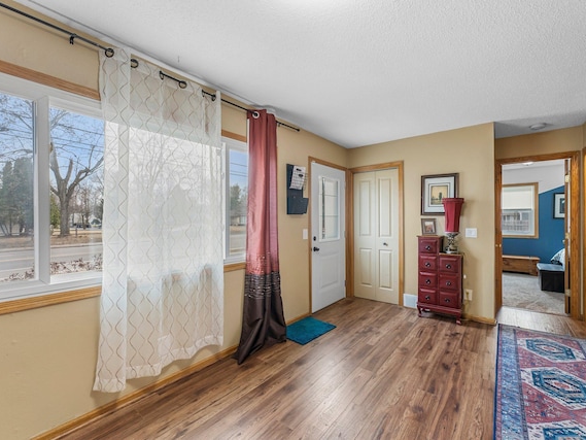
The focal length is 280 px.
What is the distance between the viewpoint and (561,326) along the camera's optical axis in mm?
3131

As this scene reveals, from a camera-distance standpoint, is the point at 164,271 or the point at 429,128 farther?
the point at 429,128

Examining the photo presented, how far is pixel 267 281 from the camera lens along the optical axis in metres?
2.81

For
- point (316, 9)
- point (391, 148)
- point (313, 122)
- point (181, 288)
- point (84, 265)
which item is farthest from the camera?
point (391, 148)

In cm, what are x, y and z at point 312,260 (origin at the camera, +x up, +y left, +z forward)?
(-54, -27, 373)

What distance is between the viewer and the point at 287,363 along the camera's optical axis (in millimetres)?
2509

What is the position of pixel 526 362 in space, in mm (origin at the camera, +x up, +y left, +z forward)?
(-1287, -2122, 2401)

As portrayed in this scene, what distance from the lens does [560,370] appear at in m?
2.24

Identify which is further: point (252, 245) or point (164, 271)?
point (252, 245)

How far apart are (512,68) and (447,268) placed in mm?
2195

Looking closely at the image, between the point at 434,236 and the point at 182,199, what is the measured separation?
304cm

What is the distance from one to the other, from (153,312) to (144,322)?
80 millimetres

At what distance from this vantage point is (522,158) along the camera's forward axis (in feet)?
11.8

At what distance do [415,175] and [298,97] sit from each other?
212cm

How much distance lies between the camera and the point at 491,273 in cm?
323

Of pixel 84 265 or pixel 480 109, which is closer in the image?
pixel 84 265

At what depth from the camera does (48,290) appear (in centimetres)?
170

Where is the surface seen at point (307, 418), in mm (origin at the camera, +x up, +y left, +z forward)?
(-1306, -100, 1813)

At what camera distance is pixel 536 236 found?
233 inches

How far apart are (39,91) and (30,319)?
1315 millimetres

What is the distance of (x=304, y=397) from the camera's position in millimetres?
2031

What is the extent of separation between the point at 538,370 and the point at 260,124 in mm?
3370

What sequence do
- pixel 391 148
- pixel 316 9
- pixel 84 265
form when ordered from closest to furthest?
pixel 316 9, pixel 84 265, pixel 391 148
